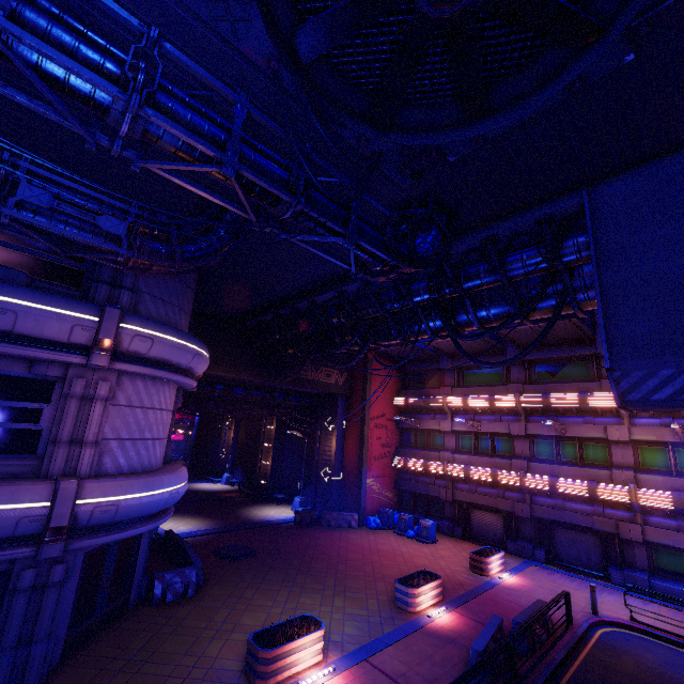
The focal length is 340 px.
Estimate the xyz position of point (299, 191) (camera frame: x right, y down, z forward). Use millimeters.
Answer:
(-721, -2566, 5844)

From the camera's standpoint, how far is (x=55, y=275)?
32.6 ft

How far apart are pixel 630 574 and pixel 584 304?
1535 centimetres

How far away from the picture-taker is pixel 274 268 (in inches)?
556

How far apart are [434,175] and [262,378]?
632 inches

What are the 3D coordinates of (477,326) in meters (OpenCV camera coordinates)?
(4.88, -0.56, 12.35)

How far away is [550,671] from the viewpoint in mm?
10078

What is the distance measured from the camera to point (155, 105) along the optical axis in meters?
4.45

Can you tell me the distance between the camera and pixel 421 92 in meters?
5.84

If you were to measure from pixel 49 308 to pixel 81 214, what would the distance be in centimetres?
293

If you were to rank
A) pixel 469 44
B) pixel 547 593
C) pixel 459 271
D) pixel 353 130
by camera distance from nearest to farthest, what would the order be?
pixel 469 44 < pixel 353 130 < pixel 459 271 < pixel 547 593

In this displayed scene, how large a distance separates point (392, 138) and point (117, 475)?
37.5 feet

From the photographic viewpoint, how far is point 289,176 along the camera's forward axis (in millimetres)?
5852

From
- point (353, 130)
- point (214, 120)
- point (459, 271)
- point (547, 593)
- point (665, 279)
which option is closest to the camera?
point (214, 120)

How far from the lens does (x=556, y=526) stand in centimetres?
1958

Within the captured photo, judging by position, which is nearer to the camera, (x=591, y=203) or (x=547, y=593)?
(x=591, y=203)

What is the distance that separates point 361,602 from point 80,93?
16574 mm

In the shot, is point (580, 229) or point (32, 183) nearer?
point (32, 183)

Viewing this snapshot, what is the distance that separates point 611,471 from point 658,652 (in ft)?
26.0

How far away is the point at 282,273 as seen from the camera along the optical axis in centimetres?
1446

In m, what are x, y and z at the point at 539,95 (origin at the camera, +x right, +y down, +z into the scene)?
(3.06, -3.82, 5.31)

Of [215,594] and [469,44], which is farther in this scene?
[215,594]

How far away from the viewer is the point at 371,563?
57.1 feet
